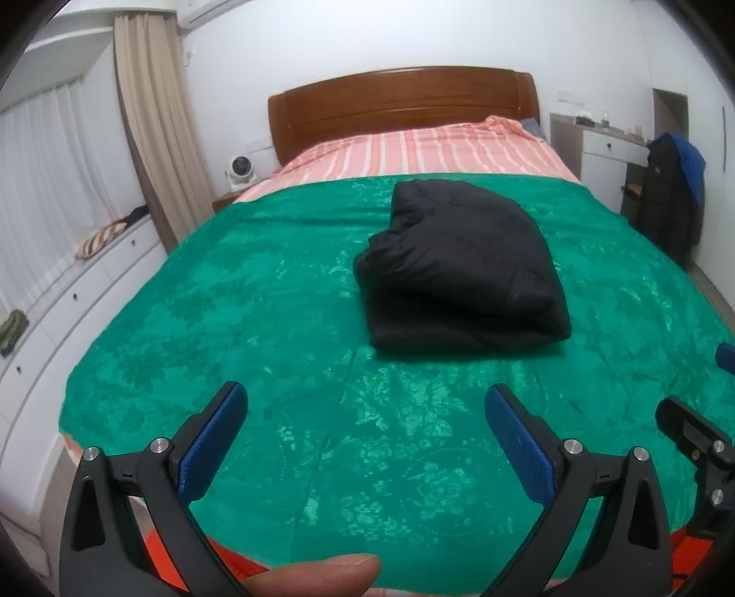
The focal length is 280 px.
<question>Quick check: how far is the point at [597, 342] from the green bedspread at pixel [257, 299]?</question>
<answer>About 62.5 cm apart.</answer>
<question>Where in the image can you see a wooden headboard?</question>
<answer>[404, 106]</answer>
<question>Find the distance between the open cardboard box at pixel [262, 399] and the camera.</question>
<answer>The camera can't see the open cardboard box from here.</answer>
